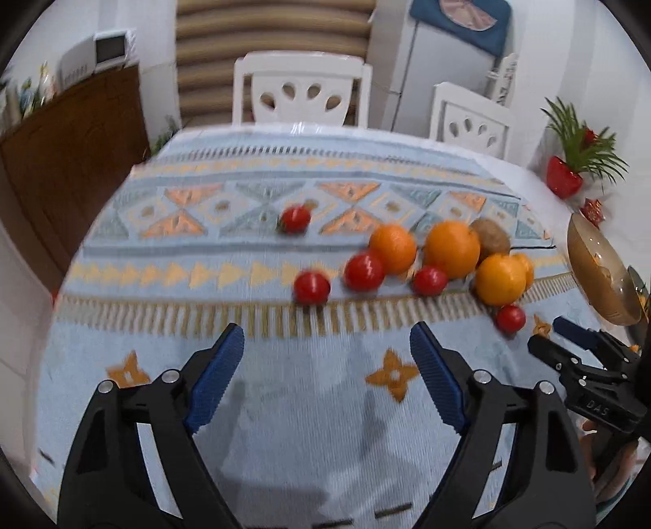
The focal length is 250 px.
**Would you say the tablecloth at pixel (284, 407) or point (316, 50) is farther from the camera?**
point (316, 50)

**What is the depth value of point (215, 463) in meters? Leave out the unit.**
0.108

**What's the length of the vector from point (316, 50) to the tablecloth at pixel (284, 407) in meters? Leave out the unit.**
1.806

**Need to know if point (419, 125) is further from the camera than point (438, 208).**
yes

**What is the direct line distance between point (183, 294) and point (215, 463) in meters? Leave out the unit.**
0.136

